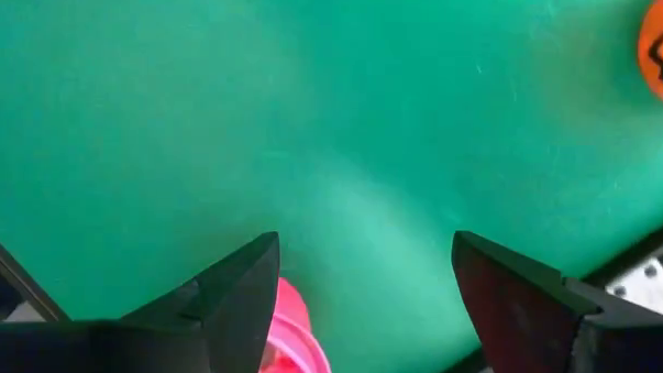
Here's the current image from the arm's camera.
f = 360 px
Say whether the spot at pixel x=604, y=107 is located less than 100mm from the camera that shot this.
No.
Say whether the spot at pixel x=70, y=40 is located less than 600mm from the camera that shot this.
Yes.
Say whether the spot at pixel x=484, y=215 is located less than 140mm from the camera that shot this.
No.
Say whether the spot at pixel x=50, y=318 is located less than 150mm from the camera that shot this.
No.
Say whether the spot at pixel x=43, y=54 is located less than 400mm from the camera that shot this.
Yes.
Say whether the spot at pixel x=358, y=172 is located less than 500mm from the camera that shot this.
Yes.
